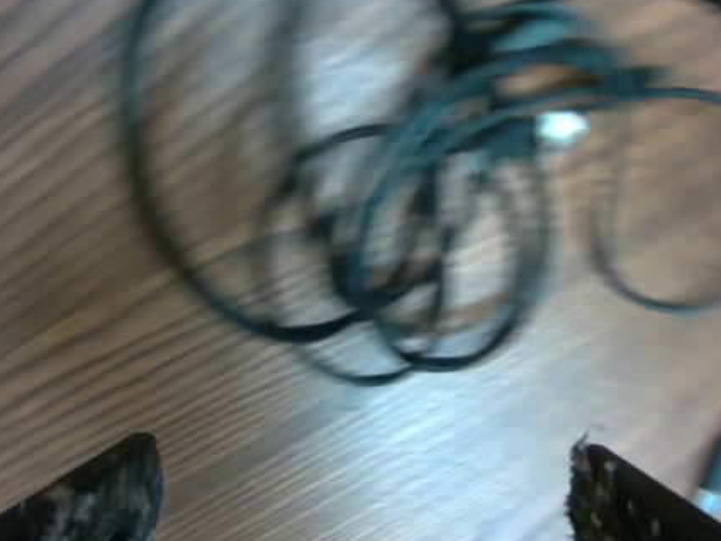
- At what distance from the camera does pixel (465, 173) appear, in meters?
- 0.198m
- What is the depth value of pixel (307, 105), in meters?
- 0.183m
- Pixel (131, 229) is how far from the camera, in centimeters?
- 18.3cm
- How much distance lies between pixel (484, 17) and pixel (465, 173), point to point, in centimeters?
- 5.3cm
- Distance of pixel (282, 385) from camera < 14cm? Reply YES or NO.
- NO
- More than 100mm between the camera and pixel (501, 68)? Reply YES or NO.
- YES
